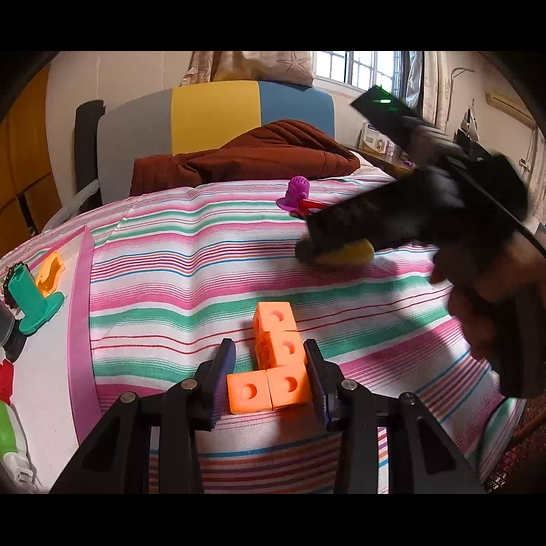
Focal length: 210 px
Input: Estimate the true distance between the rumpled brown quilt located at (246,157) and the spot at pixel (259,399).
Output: Looks like 15.3 in.
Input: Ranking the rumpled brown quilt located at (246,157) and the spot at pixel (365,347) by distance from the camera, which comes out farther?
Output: The rumpled brown quilt located at (246,157) is the farther one.
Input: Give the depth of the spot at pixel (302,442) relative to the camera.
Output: Approximately 3.3 in.
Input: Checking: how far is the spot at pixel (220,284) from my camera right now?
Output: It's roughly 6.5 in from the lens.
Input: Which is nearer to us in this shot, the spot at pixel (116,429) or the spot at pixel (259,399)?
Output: Should be the spot at pixel (116,429).
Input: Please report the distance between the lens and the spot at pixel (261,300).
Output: 6.0 in from the camera.
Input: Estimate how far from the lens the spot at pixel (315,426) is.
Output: The spot at pixel (315,426) sits about 3.6 in away.
